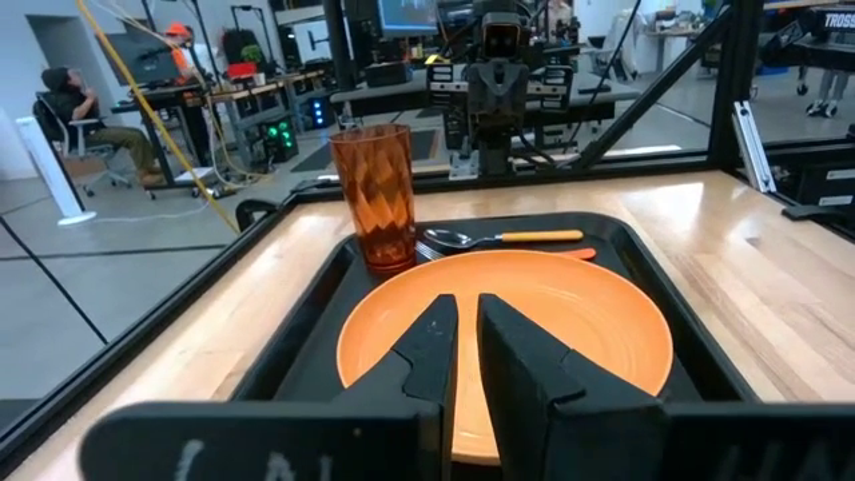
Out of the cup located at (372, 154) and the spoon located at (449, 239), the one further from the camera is the spoon.
